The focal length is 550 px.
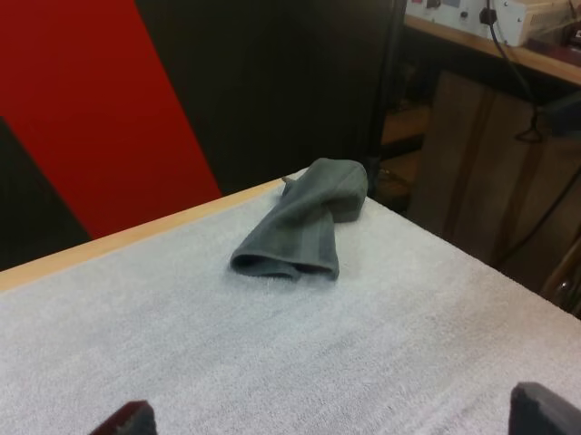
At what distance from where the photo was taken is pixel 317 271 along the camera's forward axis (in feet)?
1.80

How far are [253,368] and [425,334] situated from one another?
16.3 centimetres

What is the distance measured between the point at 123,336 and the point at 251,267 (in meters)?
0.14

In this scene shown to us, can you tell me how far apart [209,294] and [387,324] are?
0.543 feet

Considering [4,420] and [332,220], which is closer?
[4,420]

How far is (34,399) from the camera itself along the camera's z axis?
1.334 feet

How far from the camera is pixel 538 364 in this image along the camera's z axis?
1.677ft

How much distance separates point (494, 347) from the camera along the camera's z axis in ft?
1.68

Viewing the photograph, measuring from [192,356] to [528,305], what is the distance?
0.33 m

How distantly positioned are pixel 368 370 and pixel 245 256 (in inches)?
6.30

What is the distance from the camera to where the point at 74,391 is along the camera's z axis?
1.364 feet

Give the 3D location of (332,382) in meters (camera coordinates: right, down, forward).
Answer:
(0.025, 0.128, 0.456)

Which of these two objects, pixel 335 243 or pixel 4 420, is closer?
pixel 4 420

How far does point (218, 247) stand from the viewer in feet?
1.79

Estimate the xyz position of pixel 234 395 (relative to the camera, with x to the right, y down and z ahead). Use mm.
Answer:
(-53, 132, 434)

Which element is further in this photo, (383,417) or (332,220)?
(332,220)

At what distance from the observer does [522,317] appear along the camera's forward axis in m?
0.55

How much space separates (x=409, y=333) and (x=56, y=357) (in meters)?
0.30

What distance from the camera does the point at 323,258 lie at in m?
0.55

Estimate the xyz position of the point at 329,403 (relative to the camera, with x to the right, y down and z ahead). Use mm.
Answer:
(22, 141, 442)

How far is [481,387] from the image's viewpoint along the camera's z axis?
0.48 m
